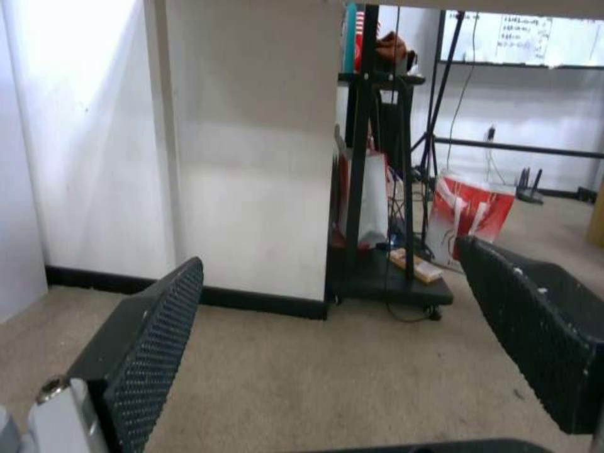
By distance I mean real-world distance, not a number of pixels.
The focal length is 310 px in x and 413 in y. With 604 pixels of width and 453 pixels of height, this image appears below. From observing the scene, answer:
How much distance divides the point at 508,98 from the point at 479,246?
3.233m

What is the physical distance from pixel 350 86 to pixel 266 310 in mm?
617

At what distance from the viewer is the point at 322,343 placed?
2.884 feet

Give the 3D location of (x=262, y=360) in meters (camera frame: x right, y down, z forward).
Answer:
(-0.106, 0.257, 0.810)

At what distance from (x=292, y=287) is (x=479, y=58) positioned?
2.307m

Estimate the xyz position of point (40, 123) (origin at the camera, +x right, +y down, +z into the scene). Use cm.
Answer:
(-76.7, -23.5, 89.0)

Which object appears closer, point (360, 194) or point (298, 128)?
point (298, 128)

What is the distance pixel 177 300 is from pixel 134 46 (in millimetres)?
923

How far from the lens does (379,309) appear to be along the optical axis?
3.438ft

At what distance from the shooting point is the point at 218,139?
0.863 m

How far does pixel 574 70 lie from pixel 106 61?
337.6cm

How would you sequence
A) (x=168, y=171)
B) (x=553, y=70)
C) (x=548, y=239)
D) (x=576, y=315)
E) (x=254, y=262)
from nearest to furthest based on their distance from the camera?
(x=576, y=315) → (x=168, y=171) → (x=254, y=262) → (x=548, y=239) → (x=553, y=70)

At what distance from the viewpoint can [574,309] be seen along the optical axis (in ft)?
0.243

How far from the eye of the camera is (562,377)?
0.072 meters

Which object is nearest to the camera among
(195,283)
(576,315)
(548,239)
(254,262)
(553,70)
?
(576,315)

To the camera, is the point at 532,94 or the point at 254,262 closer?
the point at 254,262

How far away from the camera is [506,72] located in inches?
103.59

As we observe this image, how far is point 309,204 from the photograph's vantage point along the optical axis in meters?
0.890

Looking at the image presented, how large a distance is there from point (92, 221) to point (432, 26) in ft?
8.444

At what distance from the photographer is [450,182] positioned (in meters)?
1.307

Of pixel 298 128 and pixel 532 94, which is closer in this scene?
pixel 298 128

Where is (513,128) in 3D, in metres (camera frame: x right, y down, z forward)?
(1.896, -0.687, 2.748)

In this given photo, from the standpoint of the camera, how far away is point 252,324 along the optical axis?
3.034 feet
